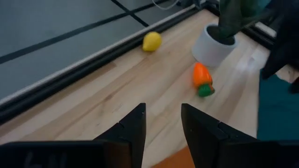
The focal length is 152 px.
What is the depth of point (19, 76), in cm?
112.2
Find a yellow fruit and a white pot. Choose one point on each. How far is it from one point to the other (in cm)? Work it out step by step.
Yellow fruit: at (151, 41), depth ~ 36.8 cm
White pot: at (212, 46), depth ~ 36.7 cm
Difference across the image ~ 15.0 cm
Depth difference = 36.8 - 36.7 = 0.1 cm
Straight-line distance = sqrt(difference across the image**2 + depth difference**2) = sqrt(15.0**2 + 0.1**2) = 15.0 cm
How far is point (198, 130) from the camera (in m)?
0.08
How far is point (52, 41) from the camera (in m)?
1.39
